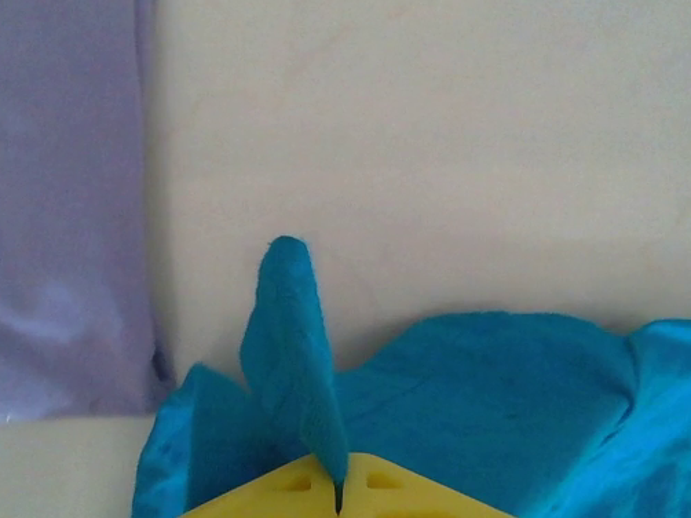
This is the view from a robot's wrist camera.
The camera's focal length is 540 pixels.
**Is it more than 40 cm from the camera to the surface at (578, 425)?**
No.

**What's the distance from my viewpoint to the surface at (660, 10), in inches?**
9.2 in.

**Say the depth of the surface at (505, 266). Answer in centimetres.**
22.6 cm.

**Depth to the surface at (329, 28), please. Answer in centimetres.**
21.8 cm.

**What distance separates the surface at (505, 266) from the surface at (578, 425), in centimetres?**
6.7 cm.

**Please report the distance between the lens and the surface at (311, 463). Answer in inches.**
3.3 in.

